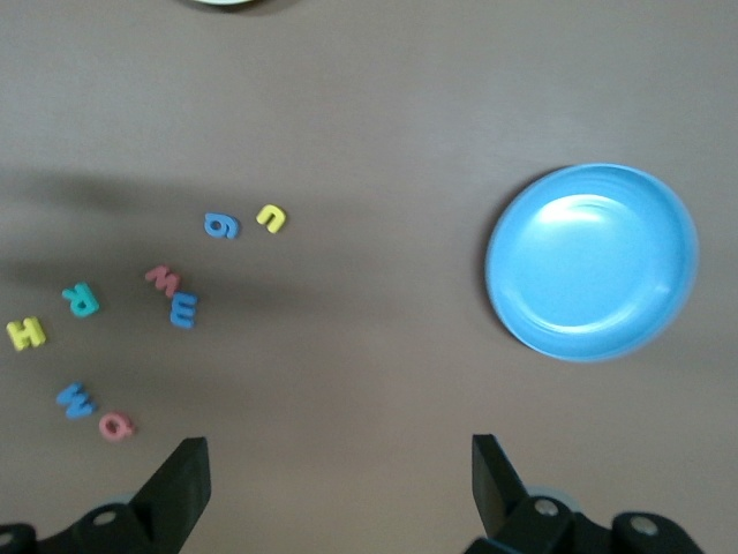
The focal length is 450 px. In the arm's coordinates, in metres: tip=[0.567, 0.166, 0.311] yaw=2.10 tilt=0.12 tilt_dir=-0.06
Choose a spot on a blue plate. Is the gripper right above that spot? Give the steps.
Blue plate: pixel (592, 262)
Spot straight below the gripper: (378, 271)
Error right in the picture ≈ 0.219 m
Error up in the picture ≈ 0.010 m
Picture right, in the arm's axes = (cos(yaw), sin(yaw)) = (cos(2.10), sin(2.10)) = (-0.505, 0.863)
Picture up, in the arm's axes = (-sin(yaw), cos(yaw)) = (-0.863, -0.505)
Move = error right × picture right + error up × picture up = 0.219 × (-0.505, 0.863) + 0.010 × (-0.863, -0.505) = (-0.119, 0.184) m
New position = tip + move = (0.567, 0.166) + (-0.119, 0.184) = (0.448, 0.350) m
Distance to move = √((-0.119)² + 0.184²) = 0.219 m
Lined up (within 0.02 m)? 0.219 ≥ 0.02, so no
